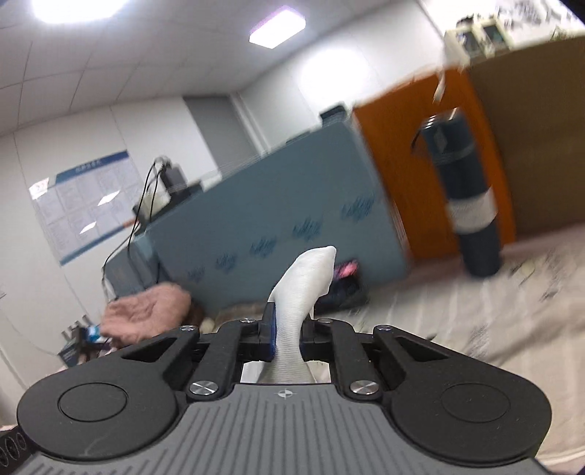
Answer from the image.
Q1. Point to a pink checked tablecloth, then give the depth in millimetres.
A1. I don't see any pink checked tablecloth in this image.

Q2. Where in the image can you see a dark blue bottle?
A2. x=464, y=197

